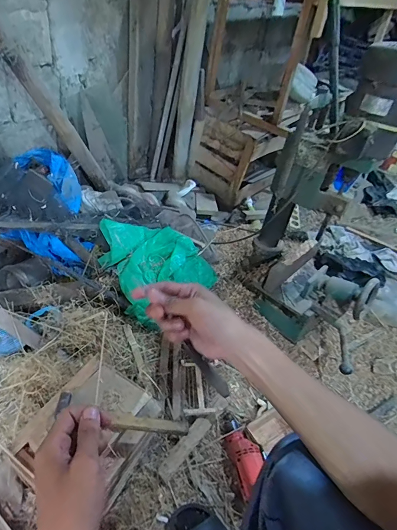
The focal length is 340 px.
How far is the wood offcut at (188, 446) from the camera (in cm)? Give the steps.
Opposite edges: (207, 418), (160, 478)
Real size ≈ 18.1 cm
Size in pixels = sqrt((207 - 160)^2 + (478 - 418)^2) = 76 px
Depth = focal length * real size / size in pixels = 340 * 18.1 / 76 = 81.0 cm
